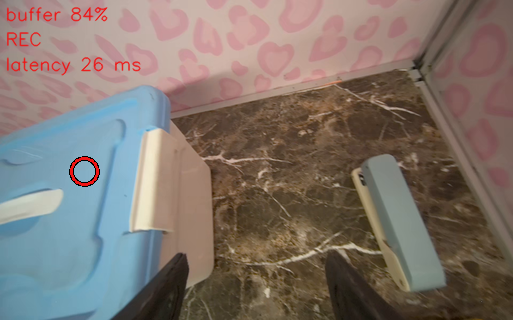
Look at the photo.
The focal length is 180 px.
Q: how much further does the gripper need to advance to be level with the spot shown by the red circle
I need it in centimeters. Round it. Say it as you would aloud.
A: eleven centimetres
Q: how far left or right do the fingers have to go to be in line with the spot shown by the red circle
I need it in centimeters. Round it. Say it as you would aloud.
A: eighteen centimetres to the left
